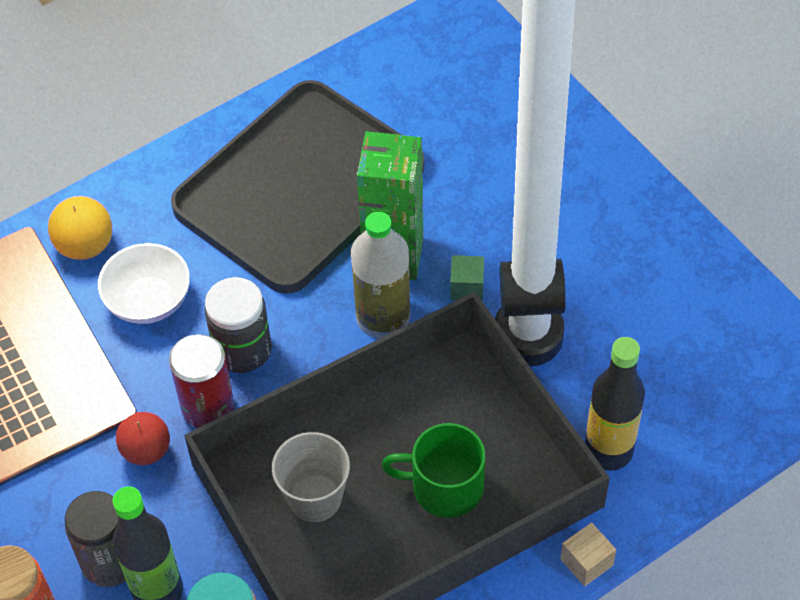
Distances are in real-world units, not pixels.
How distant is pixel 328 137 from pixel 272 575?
65.4 cm

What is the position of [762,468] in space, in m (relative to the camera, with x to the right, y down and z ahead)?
(0.436, 0.203, 2.050)

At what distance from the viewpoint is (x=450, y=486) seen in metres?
1.954

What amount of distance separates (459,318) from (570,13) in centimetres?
54.2

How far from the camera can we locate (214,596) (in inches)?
71.88

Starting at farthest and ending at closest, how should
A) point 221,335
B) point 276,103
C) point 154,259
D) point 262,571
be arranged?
point 276,103 → point 154,259 → point 221,335 → point 262,571

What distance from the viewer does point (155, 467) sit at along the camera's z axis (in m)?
2.068

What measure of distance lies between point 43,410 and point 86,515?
24.4 centimetres

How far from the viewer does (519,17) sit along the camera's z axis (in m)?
3.382

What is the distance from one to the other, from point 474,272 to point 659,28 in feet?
4.458

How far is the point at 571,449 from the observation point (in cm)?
202.3

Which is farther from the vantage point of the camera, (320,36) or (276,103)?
(320,36)

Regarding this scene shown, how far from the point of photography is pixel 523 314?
2053mm

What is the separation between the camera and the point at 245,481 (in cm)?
205.1

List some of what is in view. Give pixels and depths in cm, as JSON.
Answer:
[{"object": "bottle", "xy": [380, 278], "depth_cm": 205.0}]

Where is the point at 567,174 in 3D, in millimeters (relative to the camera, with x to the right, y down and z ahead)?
(226, -170, 2302)

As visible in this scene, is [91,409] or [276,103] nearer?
[91,409]

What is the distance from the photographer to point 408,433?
2083 millimetres
